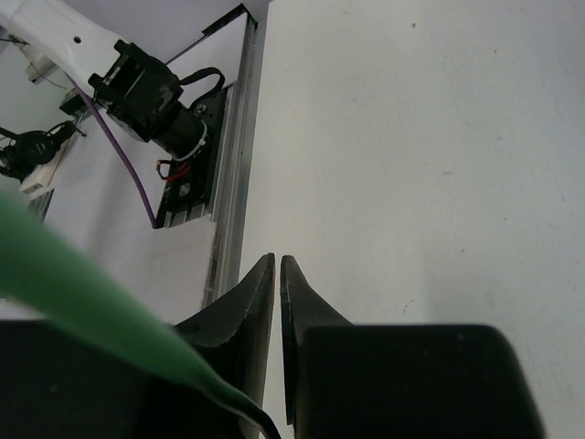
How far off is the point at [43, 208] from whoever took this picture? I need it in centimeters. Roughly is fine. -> Around 74 centimeters.
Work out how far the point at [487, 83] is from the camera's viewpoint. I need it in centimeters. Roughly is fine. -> Around 29 centimeters.
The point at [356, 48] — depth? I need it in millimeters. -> Around 414 millimeters.
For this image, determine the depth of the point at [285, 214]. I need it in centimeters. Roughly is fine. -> Around 35 centimeters.
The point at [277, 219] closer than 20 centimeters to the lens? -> No.
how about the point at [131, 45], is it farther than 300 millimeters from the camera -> Yes.
